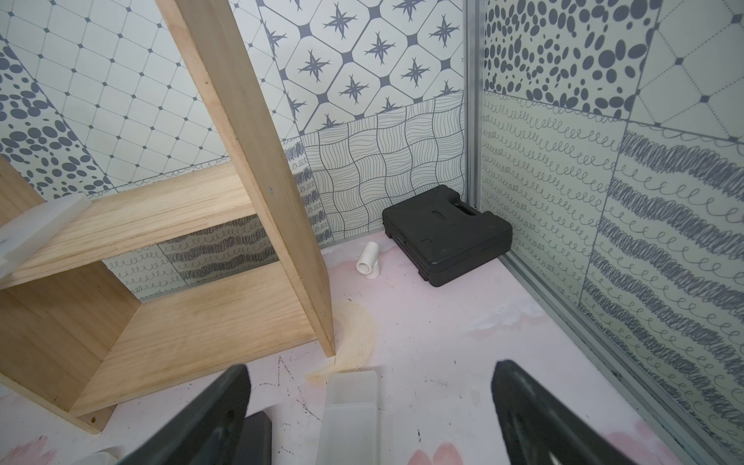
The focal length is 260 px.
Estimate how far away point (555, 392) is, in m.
0.330
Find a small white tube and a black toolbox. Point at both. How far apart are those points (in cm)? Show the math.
Small white tube: pixel (368, 261), depth ≈ 52.5 cm
Black toolbox: pixel (447, 237), depth ≈ 51.2 cm
Offset in the image plane ≈ 16.2 cm
Depth offset = 52.5 − 51.2 = 1.3 cm
Straight-line distance = √(offset in the image plane² + depth offset²) = √(16.2² + 1.3²) = 16.3 cm
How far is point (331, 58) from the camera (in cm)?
52.1
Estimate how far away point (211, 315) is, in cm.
47.5
